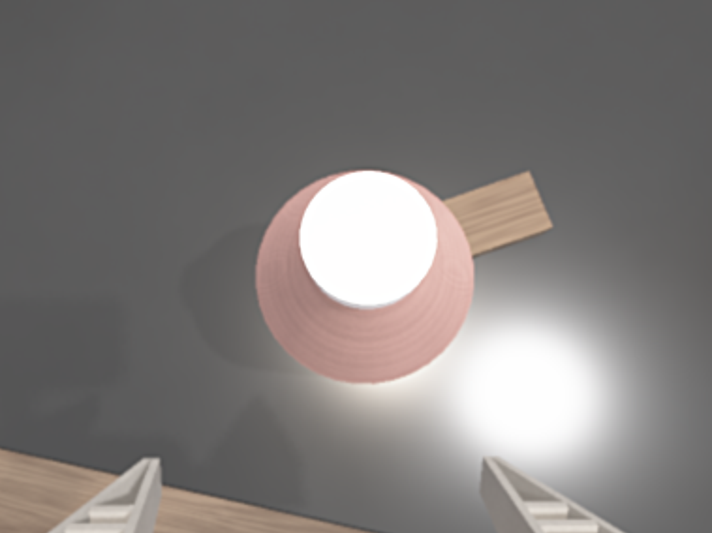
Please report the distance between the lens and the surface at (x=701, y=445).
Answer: 33.1 centimetres
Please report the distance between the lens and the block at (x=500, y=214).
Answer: 32.9 centimetres
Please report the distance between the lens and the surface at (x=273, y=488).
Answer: 32.4 centimetres
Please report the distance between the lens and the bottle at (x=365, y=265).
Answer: 14.9 centimetres
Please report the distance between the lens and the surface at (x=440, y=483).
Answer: 32.6 centimetres
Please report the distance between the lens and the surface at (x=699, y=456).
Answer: 33.0 centimetres
